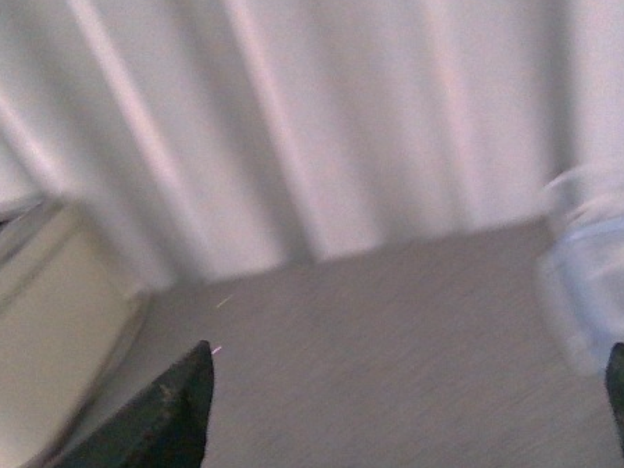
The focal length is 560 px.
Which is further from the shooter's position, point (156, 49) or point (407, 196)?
point (407, 196)

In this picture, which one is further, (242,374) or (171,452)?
(242,374)

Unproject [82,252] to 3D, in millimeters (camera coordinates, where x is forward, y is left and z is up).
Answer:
(550, 220, -17)

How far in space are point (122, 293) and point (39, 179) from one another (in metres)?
0.144

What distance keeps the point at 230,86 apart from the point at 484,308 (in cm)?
32.4

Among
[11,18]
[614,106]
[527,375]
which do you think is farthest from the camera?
[11,18]

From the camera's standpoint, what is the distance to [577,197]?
0.508 meters

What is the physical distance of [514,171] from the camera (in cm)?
56.0

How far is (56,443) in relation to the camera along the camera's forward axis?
49.4 centimetres

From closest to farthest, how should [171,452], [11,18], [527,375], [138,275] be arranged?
[171,452], [527,375], [11,18], [138,275]

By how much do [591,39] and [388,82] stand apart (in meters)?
0.183

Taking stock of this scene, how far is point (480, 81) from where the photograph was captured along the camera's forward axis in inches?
20.15

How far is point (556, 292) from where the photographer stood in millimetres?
432

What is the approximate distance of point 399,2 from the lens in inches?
19.06

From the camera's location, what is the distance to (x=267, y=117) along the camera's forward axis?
570 millimetres

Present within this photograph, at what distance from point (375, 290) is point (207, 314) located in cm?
19.3

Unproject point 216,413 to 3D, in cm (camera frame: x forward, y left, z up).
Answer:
(47.7, 8.1, -15.3)

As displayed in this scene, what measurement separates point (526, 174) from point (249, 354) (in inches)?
13.04

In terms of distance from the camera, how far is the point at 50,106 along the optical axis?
1.872 ft

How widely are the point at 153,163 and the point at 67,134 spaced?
3.45 inches

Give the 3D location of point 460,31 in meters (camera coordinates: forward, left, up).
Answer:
(0.489, -0.134, 0.183)

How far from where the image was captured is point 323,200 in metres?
0.616

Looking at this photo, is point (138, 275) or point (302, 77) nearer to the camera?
point (302, 77)
